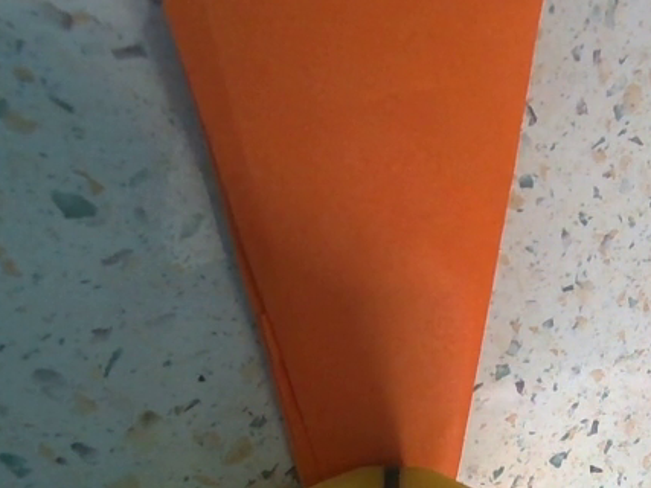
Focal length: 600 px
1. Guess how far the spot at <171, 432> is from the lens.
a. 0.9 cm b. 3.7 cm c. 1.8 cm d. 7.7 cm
d
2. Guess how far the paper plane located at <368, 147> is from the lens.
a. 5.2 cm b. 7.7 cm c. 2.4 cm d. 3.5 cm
b
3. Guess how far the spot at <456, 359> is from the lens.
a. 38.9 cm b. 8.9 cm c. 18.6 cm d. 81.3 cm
b
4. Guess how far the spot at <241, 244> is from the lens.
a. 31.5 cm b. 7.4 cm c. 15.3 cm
b
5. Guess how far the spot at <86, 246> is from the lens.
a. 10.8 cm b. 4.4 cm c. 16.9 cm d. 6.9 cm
d
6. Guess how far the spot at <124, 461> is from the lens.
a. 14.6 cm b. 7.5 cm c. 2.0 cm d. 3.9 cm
b
